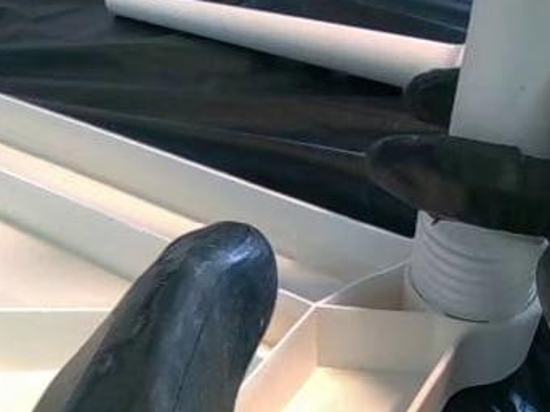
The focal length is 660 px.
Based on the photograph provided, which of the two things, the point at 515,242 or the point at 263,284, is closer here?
the point at 263,284

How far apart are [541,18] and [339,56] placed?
0.309 m

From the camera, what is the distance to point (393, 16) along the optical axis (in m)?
0.564

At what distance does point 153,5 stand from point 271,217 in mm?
339

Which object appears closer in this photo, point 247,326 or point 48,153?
point 247,326

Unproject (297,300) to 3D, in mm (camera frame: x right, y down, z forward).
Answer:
(8, 34, 238)

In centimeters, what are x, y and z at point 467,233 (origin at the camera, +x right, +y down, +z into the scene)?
(6.4, 0.9, 21.2)

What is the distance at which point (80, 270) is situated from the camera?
297mm

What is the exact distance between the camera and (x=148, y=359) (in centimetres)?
6.6

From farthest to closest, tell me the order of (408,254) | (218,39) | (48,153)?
1. (218,39)
2. (48,153)
3. (408,254)

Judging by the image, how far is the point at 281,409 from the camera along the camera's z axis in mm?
227

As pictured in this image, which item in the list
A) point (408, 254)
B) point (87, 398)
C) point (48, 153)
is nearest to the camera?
point (87, 398)

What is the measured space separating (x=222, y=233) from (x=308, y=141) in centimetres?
30.9

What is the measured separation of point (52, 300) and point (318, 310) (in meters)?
0.117

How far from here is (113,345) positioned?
68 millimetres

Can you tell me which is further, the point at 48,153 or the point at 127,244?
the point at 48,153

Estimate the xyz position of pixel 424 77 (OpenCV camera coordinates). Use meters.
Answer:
(0.060, -0.052, 0.258)

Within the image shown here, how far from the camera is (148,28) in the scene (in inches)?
22.90

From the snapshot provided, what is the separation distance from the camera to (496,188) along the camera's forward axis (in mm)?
191

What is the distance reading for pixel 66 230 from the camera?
305 millimetres

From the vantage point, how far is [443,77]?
251 millimetres

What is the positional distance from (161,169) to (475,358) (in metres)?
0.176

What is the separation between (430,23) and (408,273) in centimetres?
36.1
